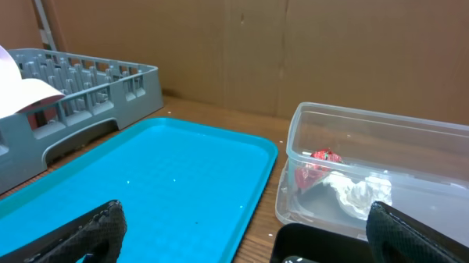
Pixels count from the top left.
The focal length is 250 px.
Tell me which way, left or right, the TCP should go for the red wrapper.
Options: right | left
-> right
How far must I push the gripper forward so the fingertips line up with the red wrapper?
Options: 78.0 cm | 29.1 cm | 17.7 cm | 47.6 cm
-> 17.7 cm
